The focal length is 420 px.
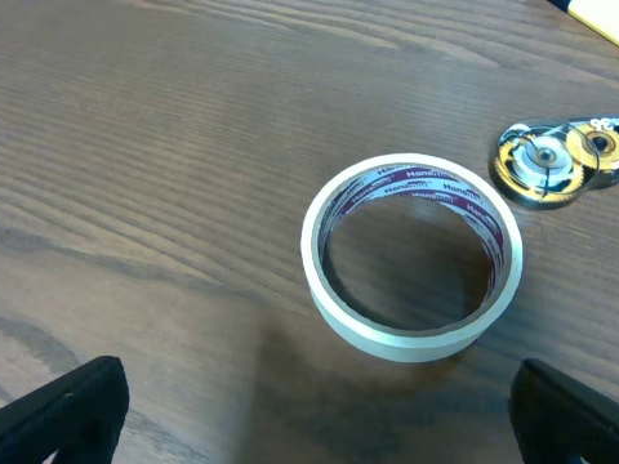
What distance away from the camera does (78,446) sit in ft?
0.269

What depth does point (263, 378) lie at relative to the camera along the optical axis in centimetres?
17.6

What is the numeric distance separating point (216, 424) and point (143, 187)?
131 millimetres

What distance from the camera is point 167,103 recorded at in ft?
0.856

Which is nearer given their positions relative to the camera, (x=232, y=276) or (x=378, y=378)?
(x=378, y=378)

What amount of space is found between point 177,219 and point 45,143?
0.110 metres

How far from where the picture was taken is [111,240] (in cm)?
21.7

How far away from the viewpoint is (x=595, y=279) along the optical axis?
181 mm

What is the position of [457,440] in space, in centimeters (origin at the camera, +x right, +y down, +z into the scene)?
(5.6, 7.9, 15.7)

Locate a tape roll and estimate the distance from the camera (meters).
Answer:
[412, 255], 0.196 meters

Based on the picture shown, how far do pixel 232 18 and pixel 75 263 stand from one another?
0.649ft

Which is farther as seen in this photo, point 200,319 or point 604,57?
point 604,57

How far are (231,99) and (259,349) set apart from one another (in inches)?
6.08

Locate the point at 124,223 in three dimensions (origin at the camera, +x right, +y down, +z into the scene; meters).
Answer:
(-0.097, -0.004, 0.221)

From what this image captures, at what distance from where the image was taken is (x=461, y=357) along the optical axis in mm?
172

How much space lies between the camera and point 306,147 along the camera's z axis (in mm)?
233

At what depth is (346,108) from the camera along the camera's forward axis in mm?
244

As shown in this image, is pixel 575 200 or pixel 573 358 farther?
pixel 575 200
